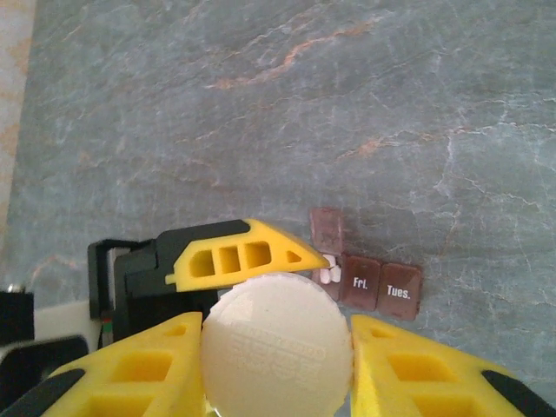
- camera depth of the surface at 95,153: 17.3 in
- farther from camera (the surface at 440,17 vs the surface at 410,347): the surface at 440,17
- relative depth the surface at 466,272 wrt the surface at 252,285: 6.4 in
